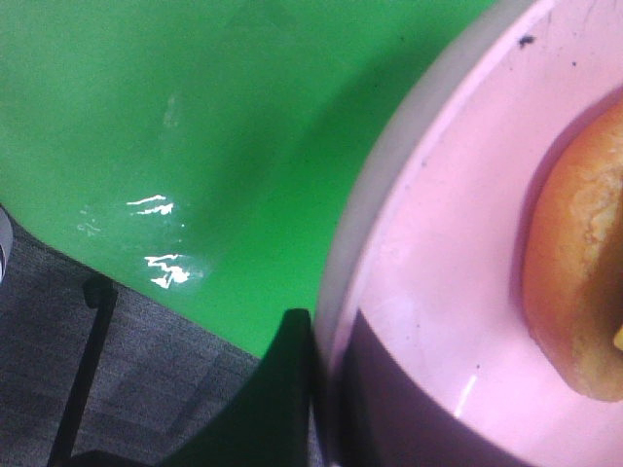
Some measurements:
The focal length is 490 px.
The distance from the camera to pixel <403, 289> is 5.0 inches.
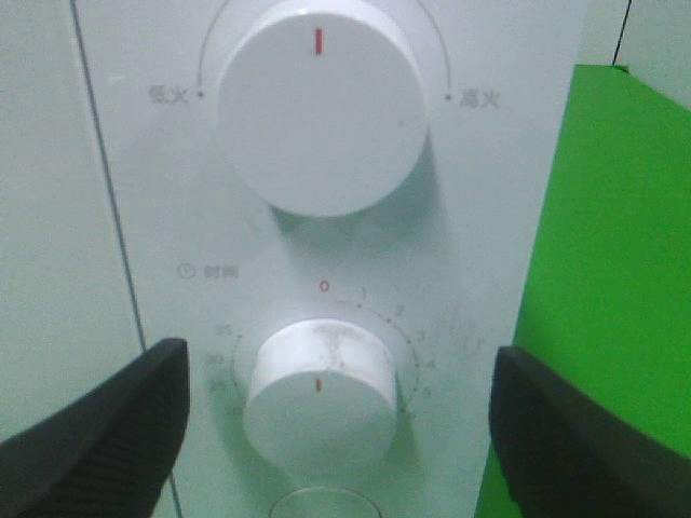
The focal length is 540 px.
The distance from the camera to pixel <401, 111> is 3.5 inches.
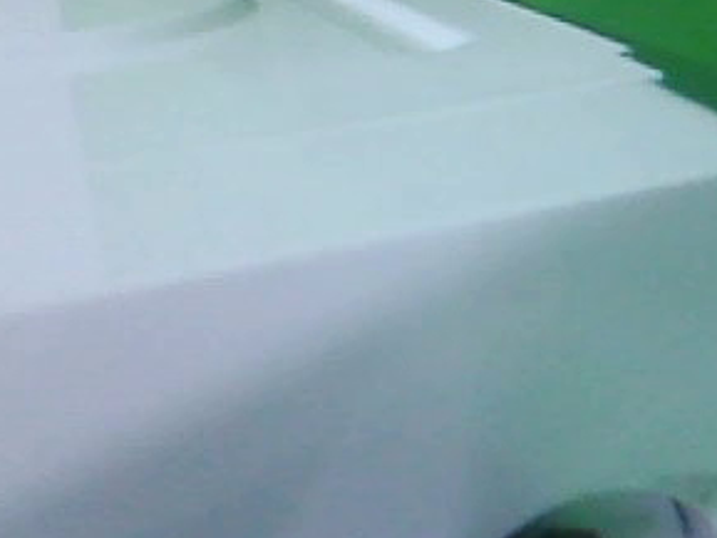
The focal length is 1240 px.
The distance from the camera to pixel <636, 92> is 5.2 inches.
